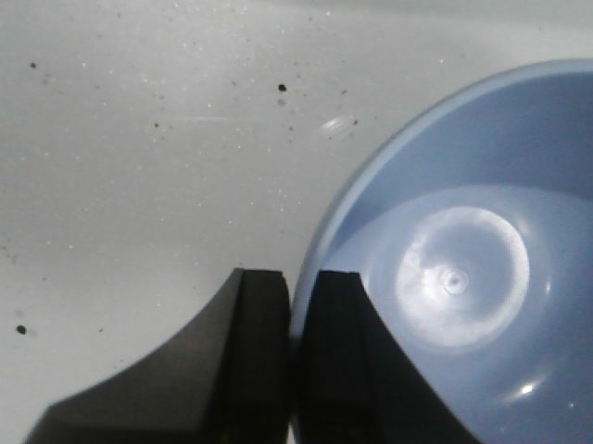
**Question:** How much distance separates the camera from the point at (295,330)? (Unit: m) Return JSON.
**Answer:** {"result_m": 0.095}

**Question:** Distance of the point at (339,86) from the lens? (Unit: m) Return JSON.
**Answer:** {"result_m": 0.154}

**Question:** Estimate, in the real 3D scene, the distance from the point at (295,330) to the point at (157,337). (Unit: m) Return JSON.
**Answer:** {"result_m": 0.079}

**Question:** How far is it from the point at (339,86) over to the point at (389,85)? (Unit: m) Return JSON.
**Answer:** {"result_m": 0.017}

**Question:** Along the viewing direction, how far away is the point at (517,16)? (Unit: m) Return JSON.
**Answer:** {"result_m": 0.158}

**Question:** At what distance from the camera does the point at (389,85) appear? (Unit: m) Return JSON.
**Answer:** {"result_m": 0.155}

